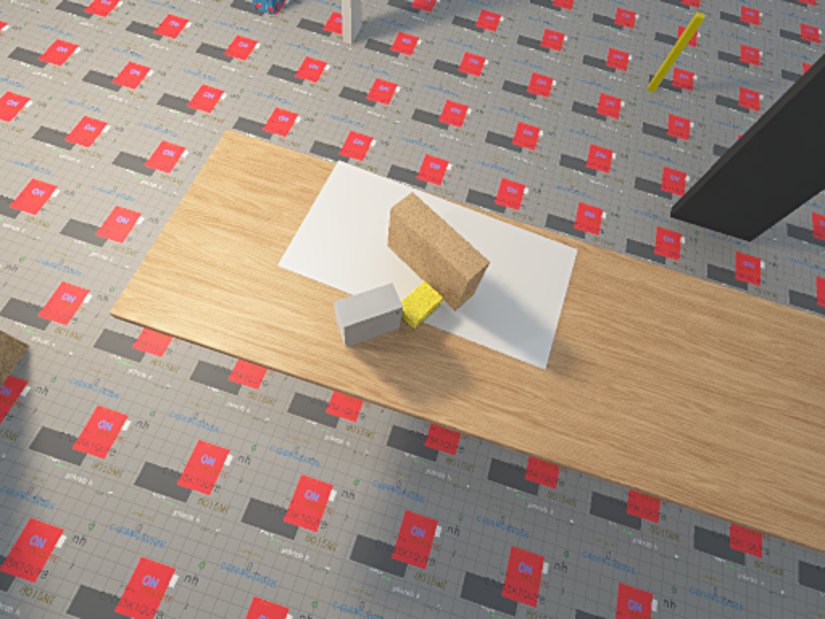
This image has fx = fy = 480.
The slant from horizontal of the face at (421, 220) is 1°.
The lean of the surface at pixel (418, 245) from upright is 1°.
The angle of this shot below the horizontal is 66°.
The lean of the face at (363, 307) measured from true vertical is 90°.
